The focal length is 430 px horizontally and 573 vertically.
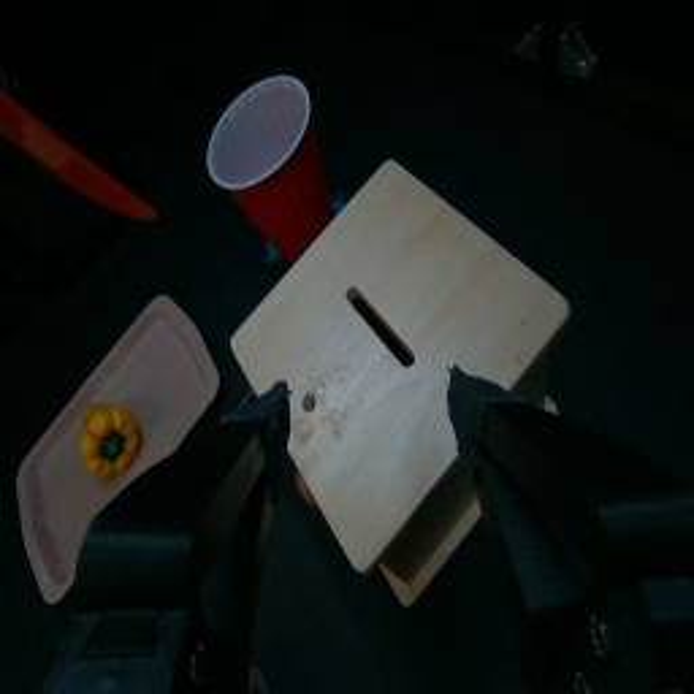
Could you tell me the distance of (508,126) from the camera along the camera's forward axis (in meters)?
0.425

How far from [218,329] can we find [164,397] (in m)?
0.075

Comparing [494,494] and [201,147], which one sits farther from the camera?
[201,147]

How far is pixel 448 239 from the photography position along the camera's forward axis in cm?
24.9

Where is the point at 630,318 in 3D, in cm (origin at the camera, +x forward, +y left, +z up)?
(31.1, -20.7, 1.5)

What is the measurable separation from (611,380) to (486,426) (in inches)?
9.24

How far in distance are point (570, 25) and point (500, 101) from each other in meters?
0.092

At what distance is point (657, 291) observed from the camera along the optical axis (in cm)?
31.2

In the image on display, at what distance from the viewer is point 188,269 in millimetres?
506

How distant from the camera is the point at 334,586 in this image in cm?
30.8

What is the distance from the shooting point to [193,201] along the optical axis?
557mm

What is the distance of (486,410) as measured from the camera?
0.378 ft

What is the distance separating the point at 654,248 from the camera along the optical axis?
32.6 centimetres

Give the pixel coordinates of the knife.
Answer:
(71,158)

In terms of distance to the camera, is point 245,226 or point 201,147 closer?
point 245,226

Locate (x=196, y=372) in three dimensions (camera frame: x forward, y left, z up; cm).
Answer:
(43.5, 15.6, -2.1)

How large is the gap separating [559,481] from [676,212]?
1.126 ft

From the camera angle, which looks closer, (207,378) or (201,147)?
(207,378)
